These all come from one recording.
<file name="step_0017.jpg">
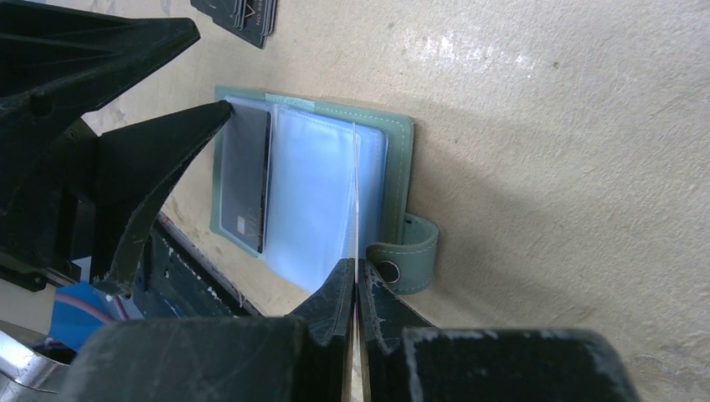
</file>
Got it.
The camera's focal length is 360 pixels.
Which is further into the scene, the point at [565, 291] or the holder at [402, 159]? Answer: the holder at [402, 159]
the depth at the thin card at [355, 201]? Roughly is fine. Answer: 0.16m
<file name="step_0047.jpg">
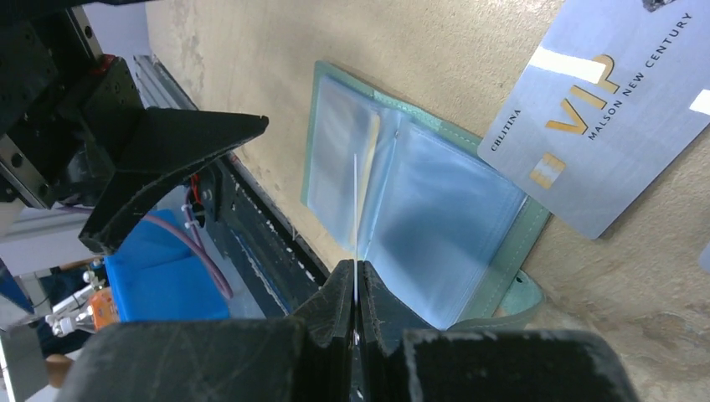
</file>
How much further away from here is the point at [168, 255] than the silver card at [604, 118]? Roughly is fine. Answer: 0.44m
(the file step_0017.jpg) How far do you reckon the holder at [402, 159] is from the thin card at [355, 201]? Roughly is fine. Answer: 0.03m
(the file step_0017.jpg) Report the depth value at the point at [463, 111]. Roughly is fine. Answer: 0.14m
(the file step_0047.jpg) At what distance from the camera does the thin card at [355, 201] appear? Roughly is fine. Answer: 0.21m
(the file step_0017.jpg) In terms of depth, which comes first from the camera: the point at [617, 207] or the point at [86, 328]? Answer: the point at [617, 207]
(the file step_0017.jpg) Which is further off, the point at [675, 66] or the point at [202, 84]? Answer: the point at [202, 84]
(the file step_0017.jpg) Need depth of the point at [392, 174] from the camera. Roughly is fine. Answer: 0.16m
